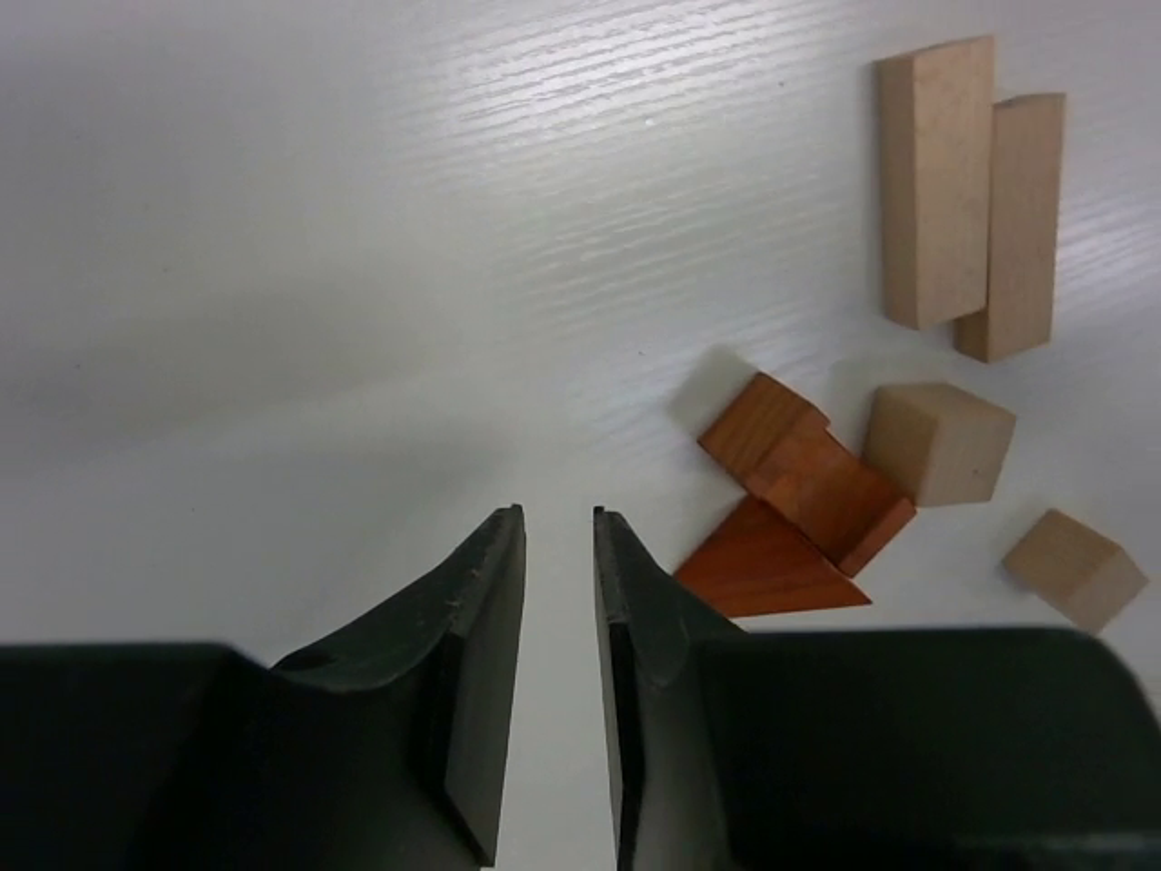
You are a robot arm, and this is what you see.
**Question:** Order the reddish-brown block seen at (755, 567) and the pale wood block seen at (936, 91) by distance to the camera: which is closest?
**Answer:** pale wood block

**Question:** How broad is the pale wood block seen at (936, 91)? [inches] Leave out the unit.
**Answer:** 1.1

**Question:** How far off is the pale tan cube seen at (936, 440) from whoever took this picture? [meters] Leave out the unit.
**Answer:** 0.210

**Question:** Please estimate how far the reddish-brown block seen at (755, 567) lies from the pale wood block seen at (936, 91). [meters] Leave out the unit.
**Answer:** 0.141

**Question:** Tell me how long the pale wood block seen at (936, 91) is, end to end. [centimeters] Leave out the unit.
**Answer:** 7.5

